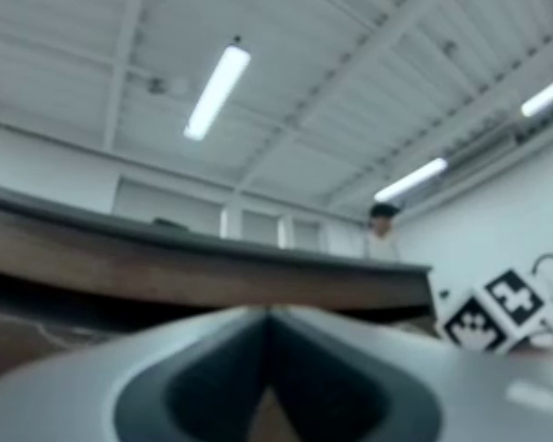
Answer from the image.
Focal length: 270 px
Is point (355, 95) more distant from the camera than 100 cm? yes
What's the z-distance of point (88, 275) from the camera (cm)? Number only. 18.8
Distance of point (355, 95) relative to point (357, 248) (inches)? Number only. 122.8
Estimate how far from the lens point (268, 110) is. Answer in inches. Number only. 110.3
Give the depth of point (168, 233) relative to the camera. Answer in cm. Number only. 22.7
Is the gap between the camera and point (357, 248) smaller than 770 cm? yes
